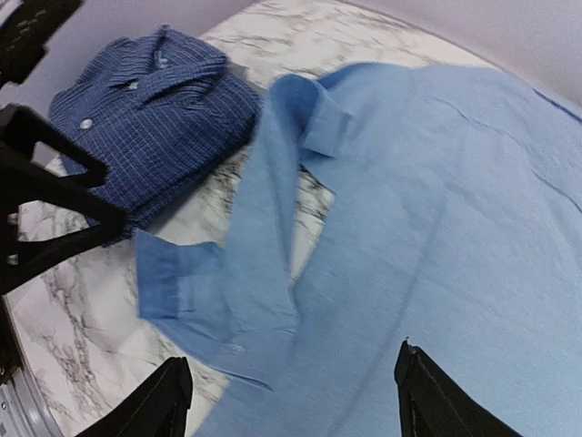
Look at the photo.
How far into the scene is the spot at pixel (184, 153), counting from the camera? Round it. 30 centimeters.
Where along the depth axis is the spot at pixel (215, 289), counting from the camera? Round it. 25 centimeters.
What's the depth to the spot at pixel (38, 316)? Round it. 28 centimeters.
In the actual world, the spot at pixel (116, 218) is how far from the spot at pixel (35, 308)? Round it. 28 centimeters.
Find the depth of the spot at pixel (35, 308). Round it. 28 centimeters.
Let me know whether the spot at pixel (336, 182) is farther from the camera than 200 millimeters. Yes.
